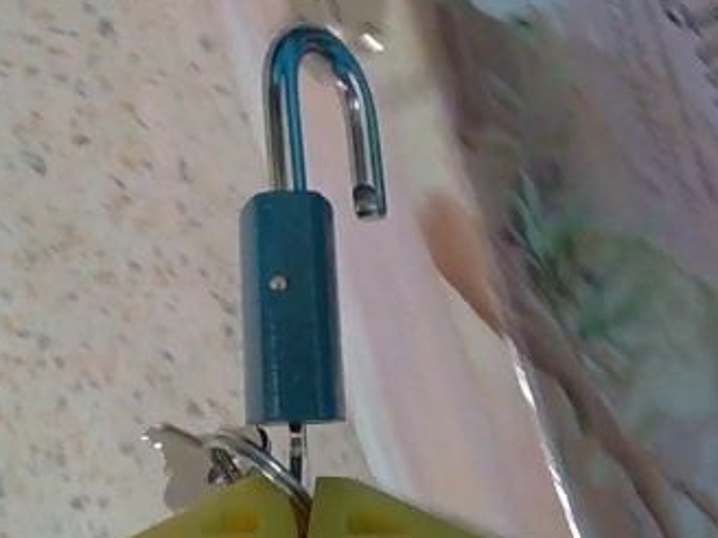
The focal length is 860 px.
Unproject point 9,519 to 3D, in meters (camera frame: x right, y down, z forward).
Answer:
(-0.079, 0.057, 0.192)

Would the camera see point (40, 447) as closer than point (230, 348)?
Yes

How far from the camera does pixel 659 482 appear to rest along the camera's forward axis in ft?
0.55

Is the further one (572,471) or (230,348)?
(230,348)

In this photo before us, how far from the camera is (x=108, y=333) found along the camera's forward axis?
8.03 inches

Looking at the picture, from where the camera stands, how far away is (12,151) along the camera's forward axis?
0.638 feet

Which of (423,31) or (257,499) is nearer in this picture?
(257,499)

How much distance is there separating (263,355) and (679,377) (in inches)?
4.42

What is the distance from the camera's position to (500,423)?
16.5 centimetres

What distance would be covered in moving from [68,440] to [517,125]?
125 mm

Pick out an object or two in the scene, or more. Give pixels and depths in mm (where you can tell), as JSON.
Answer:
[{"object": "pink illustrated tin", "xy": [640, 110], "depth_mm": 171}, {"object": "little blue-grey metal padlock", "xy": [292, 307], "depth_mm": 86}, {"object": "small dull metal key", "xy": [298, 445]}]

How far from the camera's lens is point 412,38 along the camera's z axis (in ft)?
0.48

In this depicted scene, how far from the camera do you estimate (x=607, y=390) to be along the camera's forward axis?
16.3cm

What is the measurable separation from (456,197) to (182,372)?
9.4 cm

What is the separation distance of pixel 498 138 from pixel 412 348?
5.3cm

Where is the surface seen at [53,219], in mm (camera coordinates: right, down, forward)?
(-73, -12, 199)

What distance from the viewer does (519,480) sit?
0.550ft

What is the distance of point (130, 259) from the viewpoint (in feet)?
0.68
